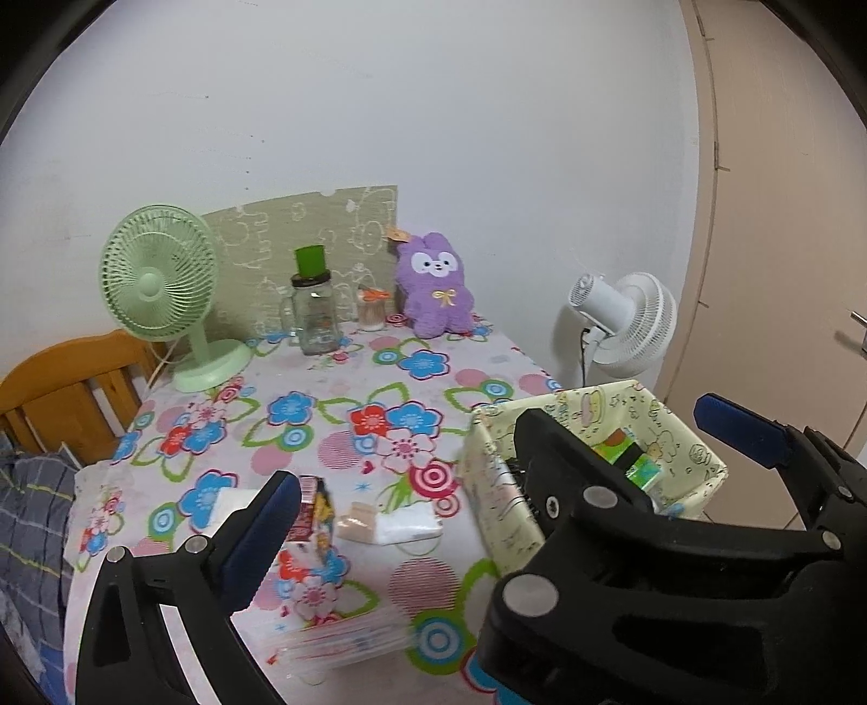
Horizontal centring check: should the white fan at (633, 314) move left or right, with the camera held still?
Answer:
Left
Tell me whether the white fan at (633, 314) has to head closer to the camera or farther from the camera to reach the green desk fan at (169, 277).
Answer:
Closer
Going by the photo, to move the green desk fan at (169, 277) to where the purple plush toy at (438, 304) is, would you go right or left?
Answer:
Right
